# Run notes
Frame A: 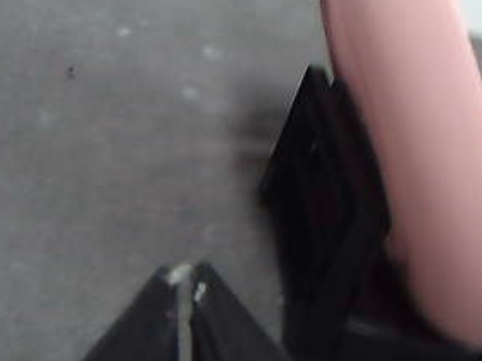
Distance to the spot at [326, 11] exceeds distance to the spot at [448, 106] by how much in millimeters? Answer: about 83 mm
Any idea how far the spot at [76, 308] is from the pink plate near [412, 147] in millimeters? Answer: about 147 mm
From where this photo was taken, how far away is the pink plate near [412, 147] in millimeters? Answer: about 246 mm
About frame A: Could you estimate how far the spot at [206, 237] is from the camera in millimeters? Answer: about 373 mm
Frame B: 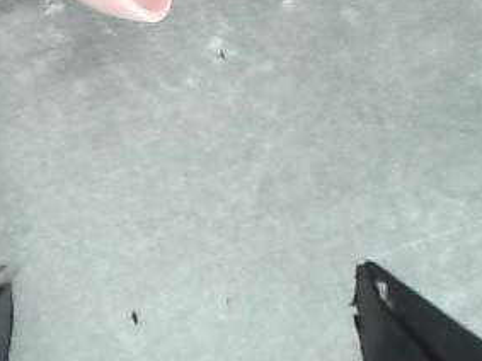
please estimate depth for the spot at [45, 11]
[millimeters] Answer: about 321 mm
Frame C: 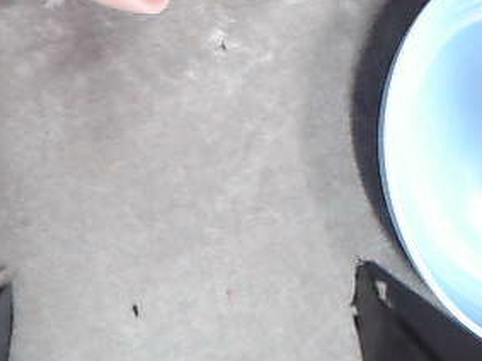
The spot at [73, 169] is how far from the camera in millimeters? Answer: about 324 mm
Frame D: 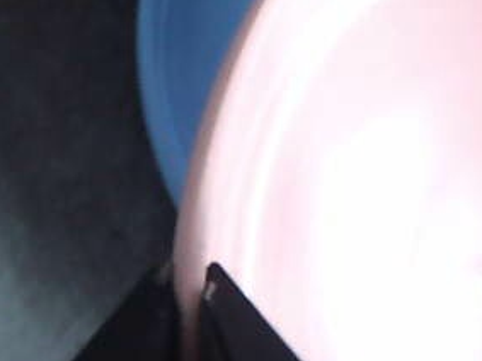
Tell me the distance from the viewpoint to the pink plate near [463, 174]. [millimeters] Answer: about 183 mm
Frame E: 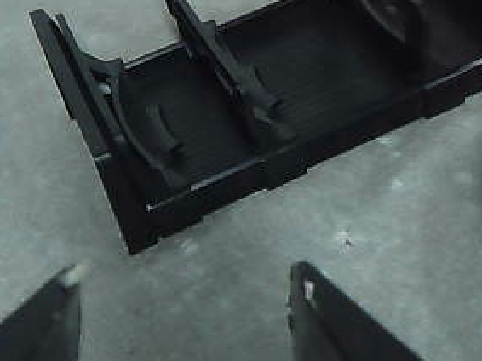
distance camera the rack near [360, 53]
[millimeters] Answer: about 458 mm
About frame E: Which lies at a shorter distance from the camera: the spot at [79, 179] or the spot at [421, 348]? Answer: the spot at [421, 348]
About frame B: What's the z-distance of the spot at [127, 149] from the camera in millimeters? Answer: about 334 mm
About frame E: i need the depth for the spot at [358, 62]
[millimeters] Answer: about 455 mm
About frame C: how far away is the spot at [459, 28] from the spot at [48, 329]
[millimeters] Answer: about 242 mm
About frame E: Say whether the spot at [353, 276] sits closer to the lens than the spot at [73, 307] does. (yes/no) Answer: no
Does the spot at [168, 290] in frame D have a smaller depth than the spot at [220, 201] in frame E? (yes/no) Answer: yes
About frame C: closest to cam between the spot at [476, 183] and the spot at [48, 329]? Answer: the spot at [48, 329]
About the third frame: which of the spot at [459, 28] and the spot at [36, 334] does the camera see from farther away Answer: the spot at [459, 28]
